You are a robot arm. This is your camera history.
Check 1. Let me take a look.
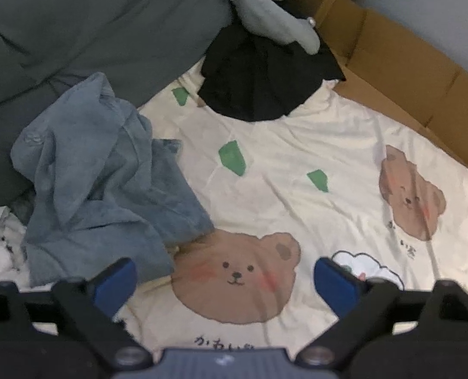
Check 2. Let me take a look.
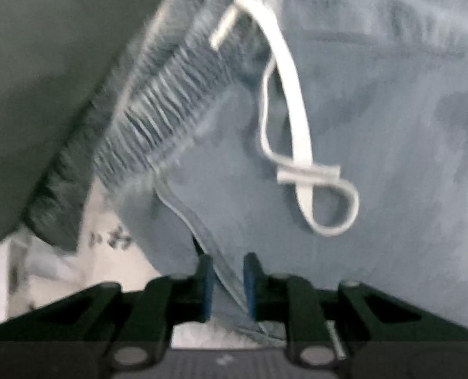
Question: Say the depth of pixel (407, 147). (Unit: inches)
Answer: 7.7 in.

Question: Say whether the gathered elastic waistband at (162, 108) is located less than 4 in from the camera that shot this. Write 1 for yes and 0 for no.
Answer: 0

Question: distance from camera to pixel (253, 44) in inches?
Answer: 8.6 in.

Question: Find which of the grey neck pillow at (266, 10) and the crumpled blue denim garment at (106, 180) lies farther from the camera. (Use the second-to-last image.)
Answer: The grey neck pillow.

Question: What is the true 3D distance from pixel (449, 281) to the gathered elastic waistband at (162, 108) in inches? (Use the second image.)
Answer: 9.7 in.

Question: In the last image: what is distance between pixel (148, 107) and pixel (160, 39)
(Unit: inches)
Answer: 2.5 in.

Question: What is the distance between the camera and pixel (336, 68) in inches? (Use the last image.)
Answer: 8.4 in.

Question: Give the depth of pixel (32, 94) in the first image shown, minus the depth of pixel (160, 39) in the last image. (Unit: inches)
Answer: 8.9 in.

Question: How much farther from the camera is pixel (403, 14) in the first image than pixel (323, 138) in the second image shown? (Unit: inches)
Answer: 17.0 in.

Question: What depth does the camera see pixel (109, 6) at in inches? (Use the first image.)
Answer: 18.0 in.

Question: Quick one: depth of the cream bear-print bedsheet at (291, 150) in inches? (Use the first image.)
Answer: 25.6 in.

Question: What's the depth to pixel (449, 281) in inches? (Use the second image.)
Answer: 7.1 in.

